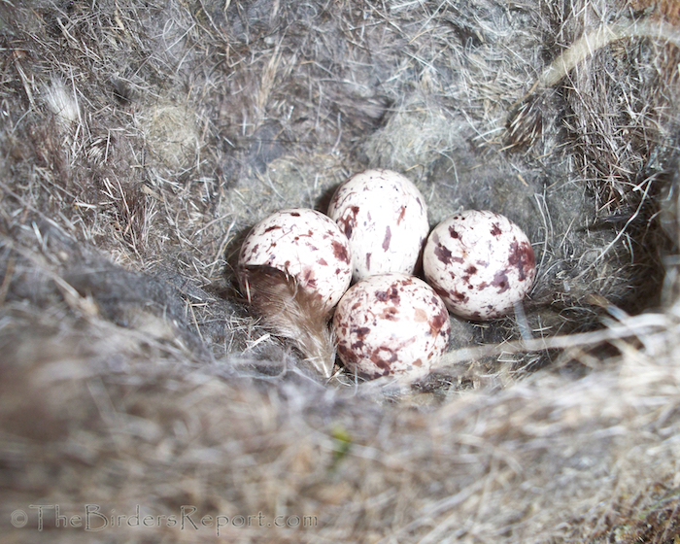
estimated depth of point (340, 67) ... 4 inches
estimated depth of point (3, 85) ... 3 inches
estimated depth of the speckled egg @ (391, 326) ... 3 inches
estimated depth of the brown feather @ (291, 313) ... 3 inches
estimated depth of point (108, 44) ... 4 inches
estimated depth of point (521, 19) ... 4 inches
